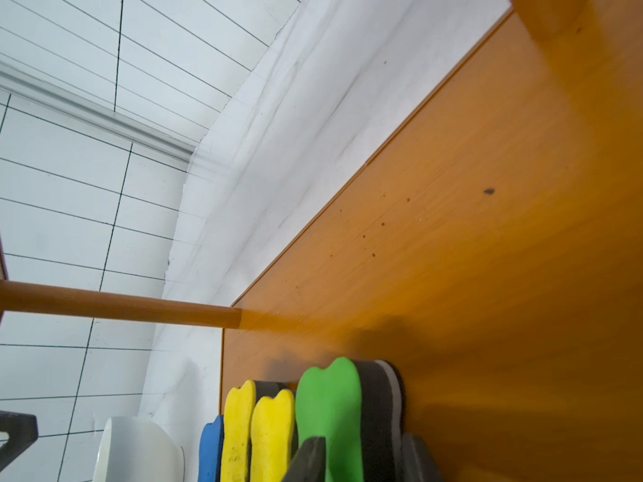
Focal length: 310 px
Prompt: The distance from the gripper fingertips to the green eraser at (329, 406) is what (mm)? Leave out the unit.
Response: 17

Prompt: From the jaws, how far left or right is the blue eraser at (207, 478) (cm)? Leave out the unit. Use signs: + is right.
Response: -8.7

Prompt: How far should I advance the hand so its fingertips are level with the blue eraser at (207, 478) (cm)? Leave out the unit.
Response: 4.4

